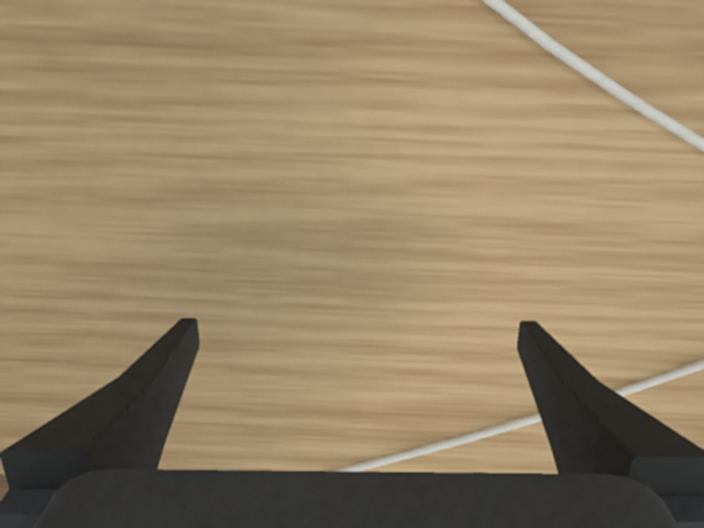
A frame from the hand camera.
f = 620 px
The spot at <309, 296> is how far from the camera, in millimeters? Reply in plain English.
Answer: The spot at <309, 296> is at a depth of 256 mm.
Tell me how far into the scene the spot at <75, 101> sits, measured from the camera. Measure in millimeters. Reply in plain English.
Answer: The distance from the camera to the spot at <75, 101> is 222 mm.
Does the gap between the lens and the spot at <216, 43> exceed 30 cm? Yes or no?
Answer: no
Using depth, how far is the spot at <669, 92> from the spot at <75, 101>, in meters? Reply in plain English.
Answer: Going straight from the spot at <669, 92> to the spot at <75, 101> covers 0.211 m.
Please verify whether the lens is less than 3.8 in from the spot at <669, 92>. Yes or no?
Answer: no
